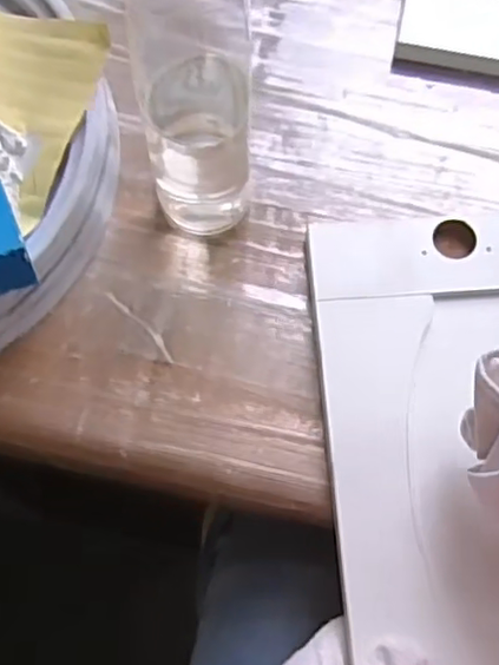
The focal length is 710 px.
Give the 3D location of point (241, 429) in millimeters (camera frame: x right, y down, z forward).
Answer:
(-4, 56, 395)

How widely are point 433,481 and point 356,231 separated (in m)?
0.154

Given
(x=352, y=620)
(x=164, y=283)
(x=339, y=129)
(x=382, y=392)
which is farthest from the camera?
(x=339, y=129)

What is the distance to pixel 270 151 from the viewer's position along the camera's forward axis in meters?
0.466

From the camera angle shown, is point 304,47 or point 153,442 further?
point 304,47

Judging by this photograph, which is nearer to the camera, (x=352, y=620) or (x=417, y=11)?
(x=352, y=620)

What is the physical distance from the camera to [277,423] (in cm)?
39.6

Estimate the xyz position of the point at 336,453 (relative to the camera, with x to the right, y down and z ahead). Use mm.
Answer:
(47, 66, 375)

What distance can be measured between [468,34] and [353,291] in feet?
0.698

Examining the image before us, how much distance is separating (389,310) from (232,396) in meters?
0.102

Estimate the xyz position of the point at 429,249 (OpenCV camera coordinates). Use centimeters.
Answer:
(10.5, -4.6, 42.5)

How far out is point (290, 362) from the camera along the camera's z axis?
410mm

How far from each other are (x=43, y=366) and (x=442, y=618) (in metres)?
0.257

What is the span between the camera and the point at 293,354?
0.413 m

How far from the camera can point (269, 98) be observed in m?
0.483

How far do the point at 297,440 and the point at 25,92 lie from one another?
261 mm

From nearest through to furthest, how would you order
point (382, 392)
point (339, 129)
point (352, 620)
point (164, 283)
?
point (352, 620) → point (382, 392) → point (164, 283) → point (339, 129)

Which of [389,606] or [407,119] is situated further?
[407,119]

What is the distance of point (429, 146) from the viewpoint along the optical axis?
1.537 feet

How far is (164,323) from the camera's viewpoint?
16.53 inches

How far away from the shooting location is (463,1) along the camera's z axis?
516mm

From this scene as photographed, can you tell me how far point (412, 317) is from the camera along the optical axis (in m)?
0.411

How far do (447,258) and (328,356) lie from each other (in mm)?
94
